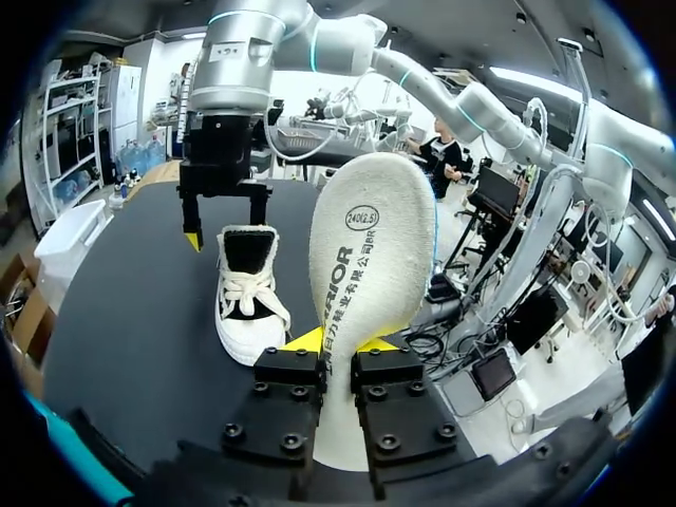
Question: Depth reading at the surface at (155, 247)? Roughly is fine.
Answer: 37cm

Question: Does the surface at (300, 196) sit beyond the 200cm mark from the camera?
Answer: no

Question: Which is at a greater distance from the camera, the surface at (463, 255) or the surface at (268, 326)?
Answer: the surface at (463, 255)

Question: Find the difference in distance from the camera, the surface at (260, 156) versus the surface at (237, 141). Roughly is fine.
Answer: 122cm

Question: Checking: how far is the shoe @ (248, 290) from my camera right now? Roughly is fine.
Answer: 27cm

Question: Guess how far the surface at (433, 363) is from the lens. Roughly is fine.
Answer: 96cm

